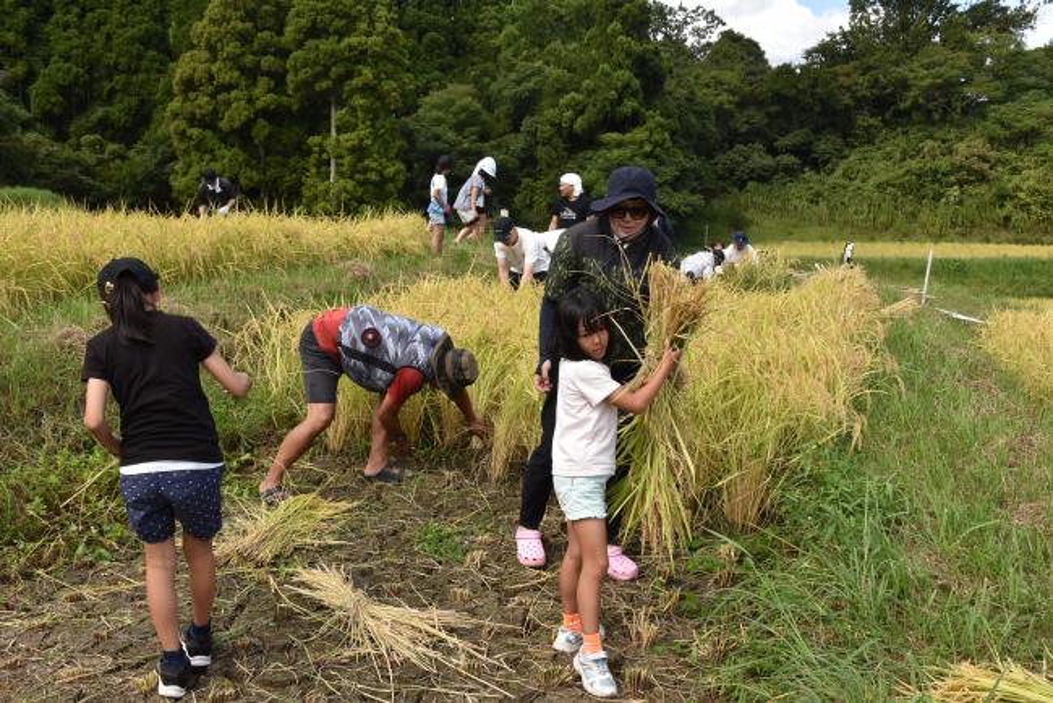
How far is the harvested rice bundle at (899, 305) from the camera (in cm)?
691.6
